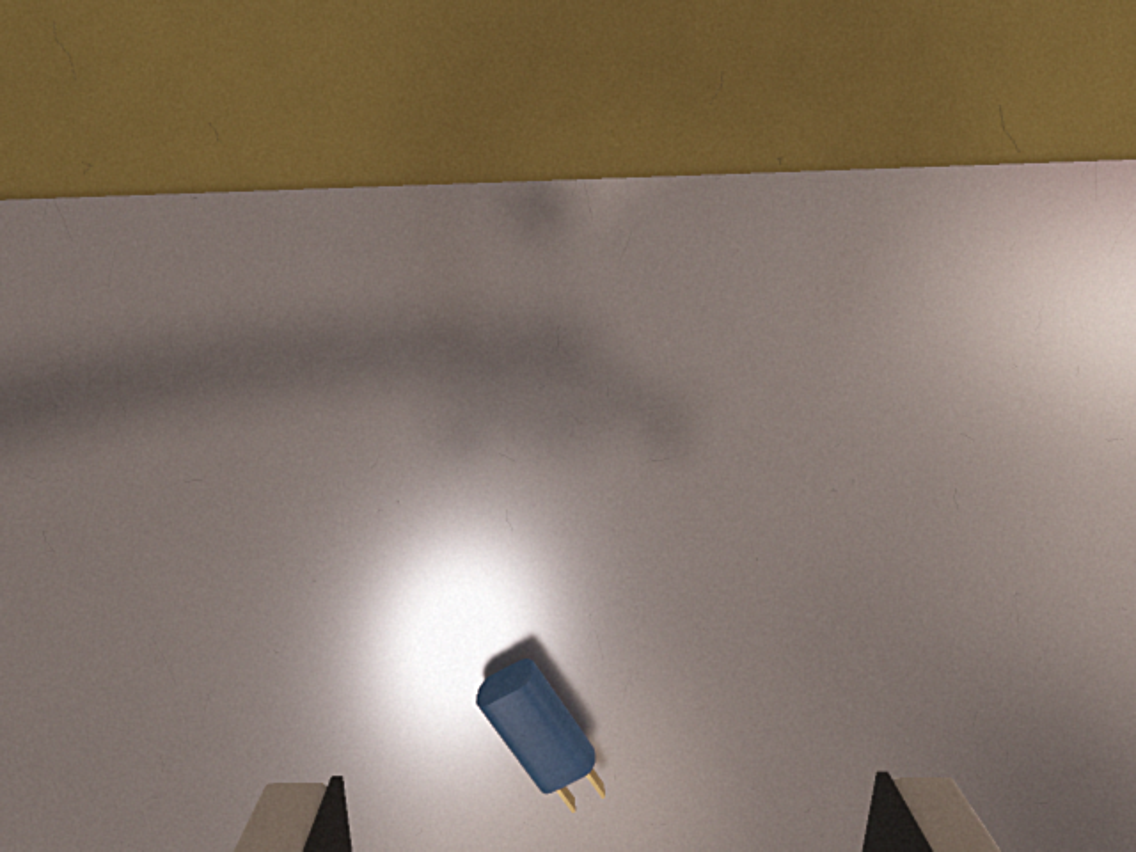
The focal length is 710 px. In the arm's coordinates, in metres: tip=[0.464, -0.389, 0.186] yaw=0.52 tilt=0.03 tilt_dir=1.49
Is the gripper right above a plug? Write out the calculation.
Plug: pixel (538, 730)
Where the gripper would land: (579, 545)
Gap right in the image ≈ -0.015 m
Gap up in the image ≈ -0.063 m
Image right, in the arm's axes = (cos(yaw), sin(yaw)) = (cos(0.52), sin(0.52)) = (0.868, 0.497)
Image up, in the arm's axes = (-sin(yaw), cos(yaw)) = (-0.497, 0.868)
Move = gap right × image right + gap up × image up = -0.015 × (0.868, 0.497) + (-0.063) × (-0.497, 0.868) = (0.018, -0.062) m
Goal = tip + move = (0.464, -0.389) + (0.018, -0.062) = (0.482, -0.451) m
Length of the move = √(0.018² + (-0.062)²) = 0.065 m
Lined up (within 0.02 m)? 0.065 ≥ 0.02, so no
